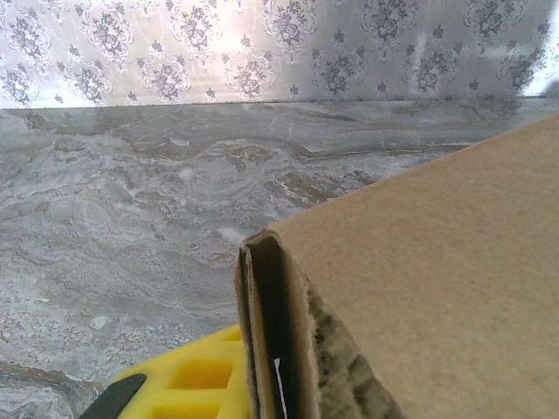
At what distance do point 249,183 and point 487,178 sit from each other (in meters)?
0.281

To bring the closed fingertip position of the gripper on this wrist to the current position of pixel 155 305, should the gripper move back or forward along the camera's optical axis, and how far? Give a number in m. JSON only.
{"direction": "forward", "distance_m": 0.147}

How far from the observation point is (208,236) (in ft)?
0.942

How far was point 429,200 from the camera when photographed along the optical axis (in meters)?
0.063

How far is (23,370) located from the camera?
0.210 metres

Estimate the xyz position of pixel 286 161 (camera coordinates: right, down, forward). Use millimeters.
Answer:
(2, -51, 361)

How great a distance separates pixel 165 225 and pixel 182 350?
0.242 metres

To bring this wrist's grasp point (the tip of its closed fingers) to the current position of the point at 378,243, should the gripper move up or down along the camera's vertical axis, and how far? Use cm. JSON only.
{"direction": "up", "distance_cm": 3.0}

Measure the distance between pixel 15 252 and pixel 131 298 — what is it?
129 millimetres

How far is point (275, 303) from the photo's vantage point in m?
0.068

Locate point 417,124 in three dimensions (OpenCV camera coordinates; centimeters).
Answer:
(15.7, -10.1, 40.2)

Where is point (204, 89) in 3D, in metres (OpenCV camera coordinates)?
(-0.109, -0.167, 0.472)

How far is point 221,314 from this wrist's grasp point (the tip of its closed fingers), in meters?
0.149

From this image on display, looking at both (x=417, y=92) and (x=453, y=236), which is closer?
(x=453, y=236)

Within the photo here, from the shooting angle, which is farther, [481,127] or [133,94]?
[133,94]

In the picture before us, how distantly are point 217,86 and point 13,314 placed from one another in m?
0.349

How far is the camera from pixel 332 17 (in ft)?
1.316

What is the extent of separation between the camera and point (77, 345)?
221mm

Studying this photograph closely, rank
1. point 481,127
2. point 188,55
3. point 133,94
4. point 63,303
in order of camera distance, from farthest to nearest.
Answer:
point 133,94 → point 188,55 → point 481,127 → point 63,303

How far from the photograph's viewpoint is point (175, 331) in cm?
22.4

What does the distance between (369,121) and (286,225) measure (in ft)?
1.254

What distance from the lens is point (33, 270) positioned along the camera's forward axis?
27.2cm

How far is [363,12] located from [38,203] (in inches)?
16.06

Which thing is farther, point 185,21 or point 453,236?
point 185,21

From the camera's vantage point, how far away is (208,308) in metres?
0.235

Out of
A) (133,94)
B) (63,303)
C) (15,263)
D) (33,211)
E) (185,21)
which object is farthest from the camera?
(133,94)

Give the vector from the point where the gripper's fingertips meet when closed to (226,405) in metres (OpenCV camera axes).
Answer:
(-0.011, -0.004, -0.038)
